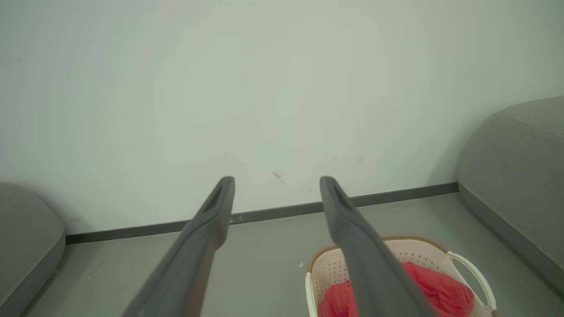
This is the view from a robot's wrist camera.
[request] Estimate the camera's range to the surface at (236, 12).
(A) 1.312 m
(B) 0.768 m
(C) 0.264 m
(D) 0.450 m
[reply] D
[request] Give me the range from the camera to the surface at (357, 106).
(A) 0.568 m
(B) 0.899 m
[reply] A
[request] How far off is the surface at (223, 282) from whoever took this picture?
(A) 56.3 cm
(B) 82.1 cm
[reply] A
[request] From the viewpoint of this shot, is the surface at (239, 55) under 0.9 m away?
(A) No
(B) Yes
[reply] B
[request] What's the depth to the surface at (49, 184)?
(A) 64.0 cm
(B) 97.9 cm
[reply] A
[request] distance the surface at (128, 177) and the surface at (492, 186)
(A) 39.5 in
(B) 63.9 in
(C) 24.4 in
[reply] A
